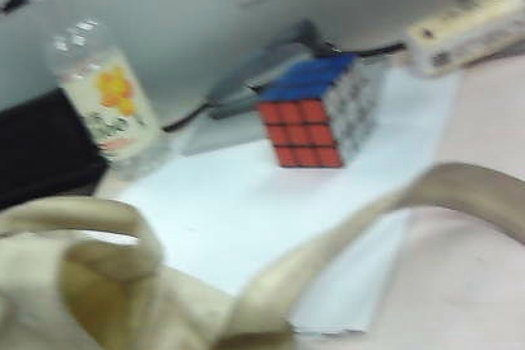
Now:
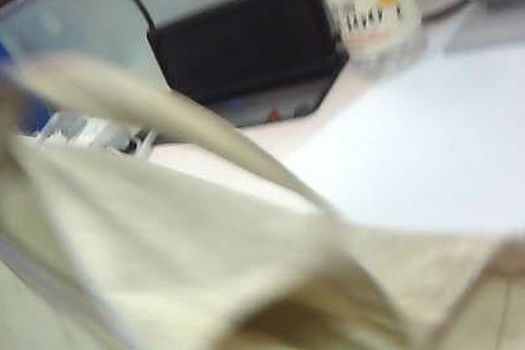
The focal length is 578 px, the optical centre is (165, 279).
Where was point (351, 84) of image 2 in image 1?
[114, 186]
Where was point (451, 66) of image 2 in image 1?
[189, 165]
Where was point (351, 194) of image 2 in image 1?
hidden
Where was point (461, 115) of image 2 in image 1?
[197, 202]
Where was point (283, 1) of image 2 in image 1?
[46, 115]
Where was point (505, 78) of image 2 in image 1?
[228, 171]
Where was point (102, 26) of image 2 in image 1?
out of view
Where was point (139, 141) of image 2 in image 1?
out of view
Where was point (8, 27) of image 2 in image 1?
out of view
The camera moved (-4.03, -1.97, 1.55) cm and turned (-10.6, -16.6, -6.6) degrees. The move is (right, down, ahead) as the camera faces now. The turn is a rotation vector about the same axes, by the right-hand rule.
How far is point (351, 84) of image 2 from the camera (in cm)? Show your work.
In image 1: (114, 186)
Lens distortion: small
With the camera's turn undone = (114, 186) rotated by (10.6, 16.6, 6.6) degrees = (304, 72)
Parallax in x = 304 − 351 = -47 px
Pixels from centre = 304 − 165 = 139 px
Depth = (focal length × move right − pixels from centre × move ahead) ÷ parallax = (578 × (-4.03) − 139 × 1.55) ÷ (-47) = (-2329.34 − 215.45) ÷ (-47) = -2544.79 ÷ (-47) = 54.1 cm
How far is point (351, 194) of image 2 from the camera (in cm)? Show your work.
In image 1: hidden, so can't triangulate
Depth ≈ 42.1 cm
